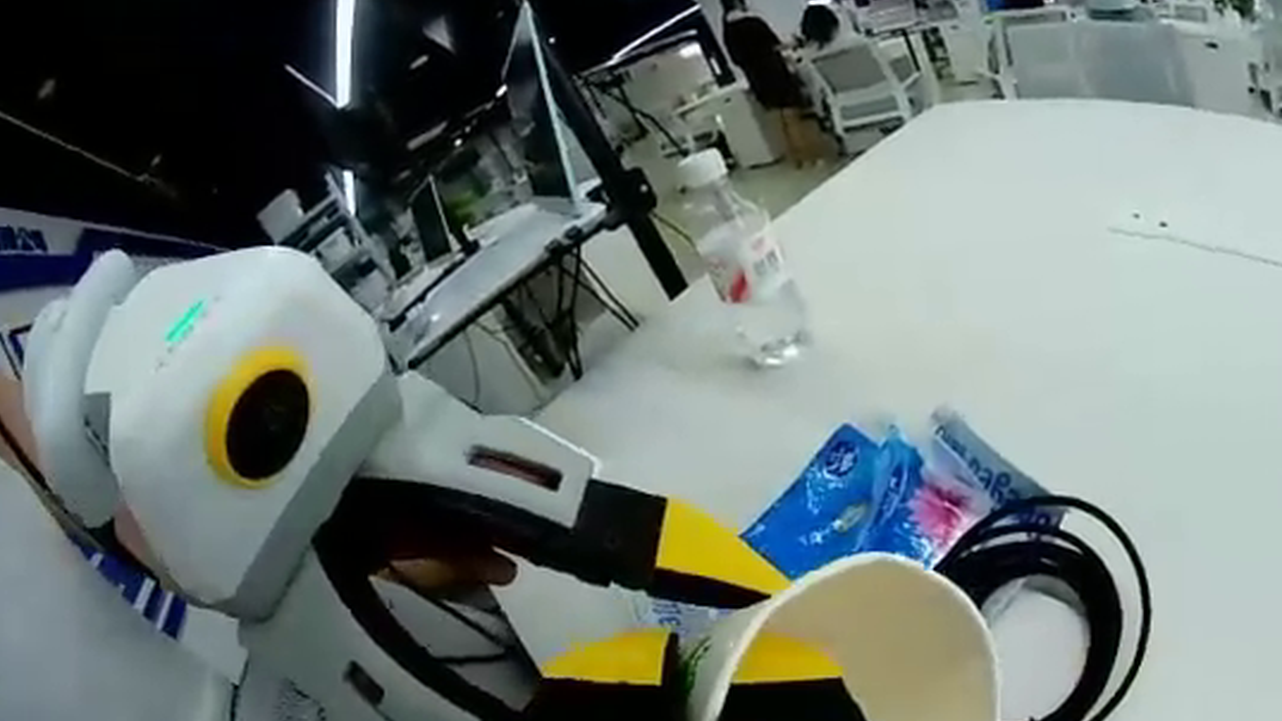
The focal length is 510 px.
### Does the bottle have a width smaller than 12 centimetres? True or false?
true

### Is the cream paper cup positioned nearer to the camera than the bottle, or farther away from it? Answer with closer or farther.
closer

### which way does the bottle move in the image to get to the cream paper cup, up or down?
down

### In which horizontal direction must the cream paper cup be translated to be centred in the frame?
left

